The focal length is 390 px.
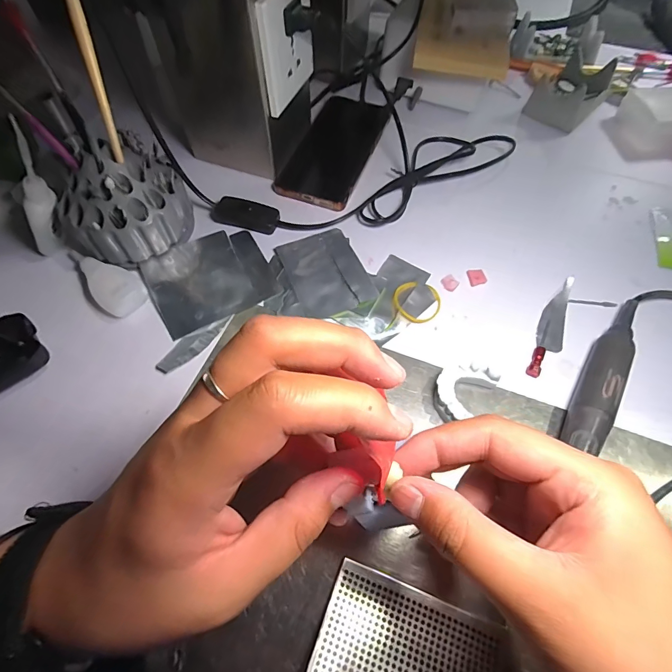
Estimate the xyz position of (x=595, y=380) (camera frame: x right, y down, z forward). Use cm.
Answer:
(18.6, 3.2, 28.2)

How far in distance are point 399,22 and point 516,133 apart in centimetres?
18.2

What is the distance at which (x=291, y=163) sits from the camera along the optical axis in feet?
1.447

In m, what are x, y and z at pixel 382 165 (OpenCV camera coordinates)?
(0.051, -0.189, 0.434)

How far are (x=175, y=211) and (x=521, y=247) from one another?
32.0cm

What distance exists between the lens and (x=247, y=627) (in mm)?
226

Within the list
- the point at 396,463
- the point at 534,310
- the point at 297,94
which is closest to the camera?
the point at 396,463

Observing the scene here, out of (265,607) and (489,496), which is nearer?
(489,496)

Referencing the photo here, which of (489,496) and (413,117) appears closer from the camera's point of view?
(489,496)

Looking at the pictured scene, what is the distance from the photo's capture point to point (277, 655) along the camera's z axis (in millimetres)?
221

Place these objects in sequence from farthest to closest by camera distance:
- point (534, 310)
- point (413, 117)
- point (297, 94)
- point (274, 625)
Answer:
point (413, 117) > point (297, 94) > point (534, 310) > point (274, 625)

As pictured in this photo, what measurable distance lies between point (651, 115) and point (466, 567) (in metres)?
0.520

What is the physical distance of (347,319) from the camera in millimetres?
329

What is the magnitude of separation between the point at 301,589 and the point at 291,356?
17.3cm

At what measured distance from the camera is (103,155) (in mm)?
306

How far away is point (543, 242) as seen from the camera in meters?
0.377

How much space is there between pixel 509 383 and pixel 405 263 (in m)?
0.139

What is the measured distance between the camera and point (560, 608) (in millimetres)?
129

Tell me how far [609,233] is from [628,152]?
0.453ft

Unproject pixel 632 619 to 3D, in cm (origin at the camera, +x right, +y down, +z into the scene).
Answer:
(9.4, 9.0, 12.4)

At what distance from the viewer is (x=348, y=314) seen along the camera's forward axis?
0.333 metres

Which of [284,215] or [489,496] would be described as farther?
[284,215]

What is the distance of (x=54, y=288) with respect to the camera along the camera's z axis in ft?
1.124
